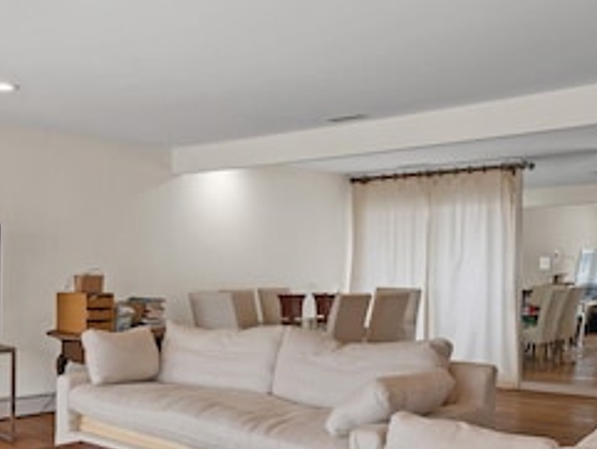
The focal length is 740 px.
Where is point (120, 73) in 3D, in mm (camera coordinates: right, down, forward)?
(-997, -835, 4054)

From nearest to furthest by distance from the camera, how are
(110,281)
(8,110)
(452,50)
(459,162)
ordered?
(452,50) < (8,110) < (110,281) < (459,162)

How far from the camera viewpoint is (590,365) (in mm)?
9407

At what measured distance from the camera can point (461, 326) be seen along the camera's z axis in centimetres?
830

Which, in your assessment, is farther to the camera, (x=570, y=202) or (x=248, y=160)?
(x=570, y=202)

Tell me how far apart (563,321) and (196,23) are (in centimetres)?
733

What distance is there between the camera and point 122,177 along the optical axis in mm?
6436

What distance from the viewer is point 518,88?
4.81 meters

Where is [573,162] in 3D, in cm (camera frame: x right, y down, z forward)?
(244, -55, 766)

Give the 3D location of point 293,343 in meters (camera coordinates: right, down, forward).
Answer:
(-0.05, 0.67, 4.21)

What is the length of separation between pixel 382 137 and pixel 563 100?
125 centimetres

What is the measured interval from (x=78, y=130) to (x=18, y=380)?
2.05 m

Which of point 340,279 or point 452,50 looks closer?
point 452,50

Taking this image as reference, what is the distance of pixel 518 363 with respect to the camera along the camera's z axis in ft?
26.5

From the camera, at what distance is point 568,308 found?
9465 millimetres

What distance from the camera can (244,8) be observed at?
3.15 m

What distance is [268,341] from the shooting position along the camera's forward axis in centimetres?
434

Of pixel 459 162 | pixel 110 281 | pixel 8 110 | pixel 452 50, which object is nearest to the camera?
pixel 452 50

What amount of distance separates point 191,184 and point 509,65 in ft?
11.9

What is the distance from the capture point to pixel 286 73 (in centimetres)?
424

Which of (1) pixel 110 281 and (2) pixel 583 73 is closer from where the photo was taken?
(2) pixel 583 73

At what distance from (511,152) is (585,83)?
2100 mm

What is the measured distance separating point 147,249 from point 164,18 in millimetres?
3759
